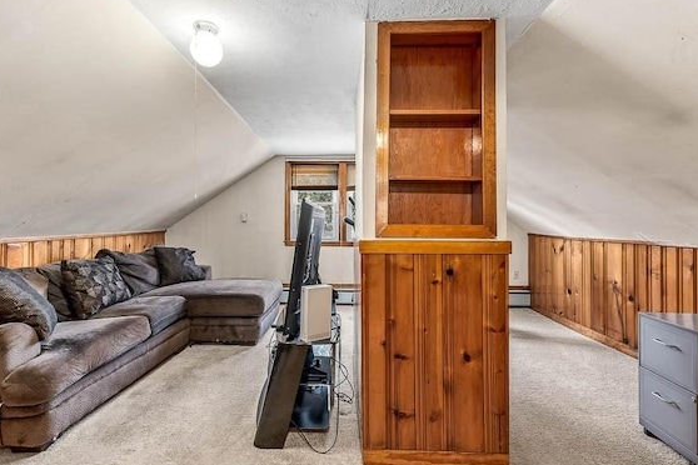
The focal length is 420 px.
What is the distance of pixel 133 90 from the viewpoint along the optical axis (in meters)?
2.42

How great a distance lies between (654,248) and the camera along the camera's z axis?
330 centimetres

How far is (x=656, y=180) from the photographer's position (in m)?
2.42

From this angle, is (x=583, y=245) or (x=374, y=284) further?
(x=583, y=245)

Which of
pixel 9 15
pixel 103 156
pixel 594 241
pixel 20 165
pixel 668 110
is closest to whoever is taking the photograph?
pixel 9 15

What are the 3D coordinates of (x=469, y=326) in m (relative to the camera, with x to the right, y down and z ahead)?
(0.54, 0.43, 1.91)

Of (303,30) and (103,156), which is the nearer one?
(303,30)

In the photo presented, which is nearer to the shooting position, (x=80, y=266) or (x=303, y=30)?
(x=303, y=30)

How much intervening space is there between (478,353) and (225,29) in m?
1.99

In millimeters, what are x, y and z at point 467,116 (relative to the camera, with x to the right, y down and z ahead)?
(568, -557, 2069)

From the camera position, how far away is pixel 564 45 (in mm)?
2024

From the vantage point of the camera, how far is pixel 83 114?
2.31 meters

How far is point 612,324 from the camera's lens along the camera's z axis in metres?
3.76

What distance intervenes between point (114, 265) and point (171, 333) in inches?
34.9

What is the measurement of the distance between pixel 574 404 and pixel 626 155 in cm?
146

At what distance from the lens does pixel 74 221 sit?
3468 millimetres

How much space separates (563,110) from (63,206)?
3.47 metres

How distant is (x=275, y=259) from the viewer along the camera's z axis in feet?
18.6

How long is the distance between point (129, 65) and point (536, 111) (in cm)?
235

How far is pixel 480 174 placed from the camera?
2.02 metres

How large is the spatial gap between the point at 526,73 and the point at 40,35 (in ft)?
7.73

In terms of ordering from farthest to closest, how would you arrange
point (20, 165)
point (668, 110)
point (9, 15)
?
point (20, 165) → point (668, 110) → point (9, 15)

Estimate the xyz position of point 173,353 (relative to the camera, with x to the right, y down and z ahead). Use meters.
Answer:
(-1.45, 0.99, 3.38)
